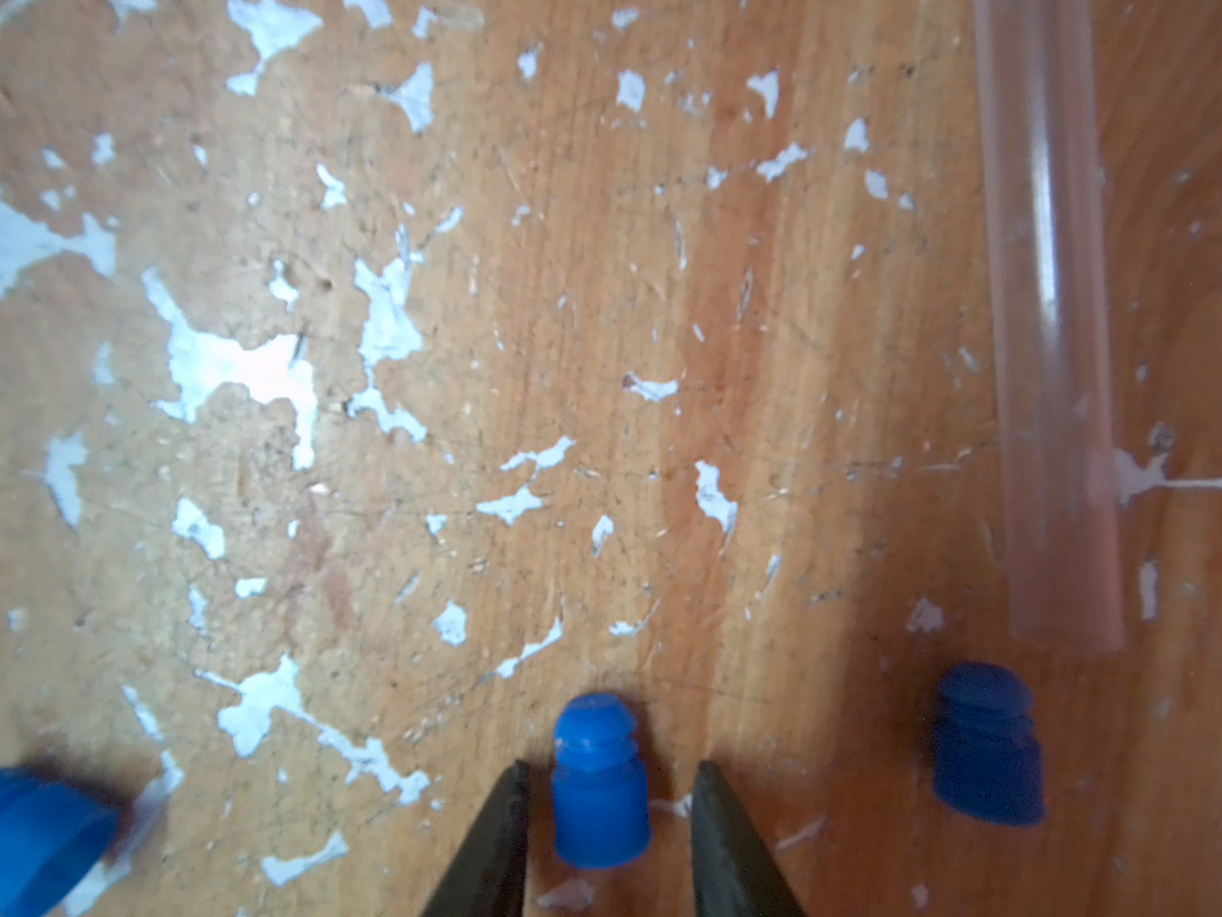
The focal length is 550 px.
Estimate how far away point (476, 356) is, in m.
0.094
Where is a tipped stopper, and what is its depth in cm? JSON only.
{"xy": [11, 843], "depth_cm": 8.2}
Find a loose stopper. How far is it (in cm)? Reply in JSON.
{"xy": [986, 742], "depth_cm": 9.1}
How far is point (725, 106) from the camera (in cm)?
9.3
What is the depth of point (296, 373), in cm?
9.2
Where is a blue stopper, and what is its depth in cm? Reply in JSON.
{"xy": [601, 792], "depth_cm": 8.8}
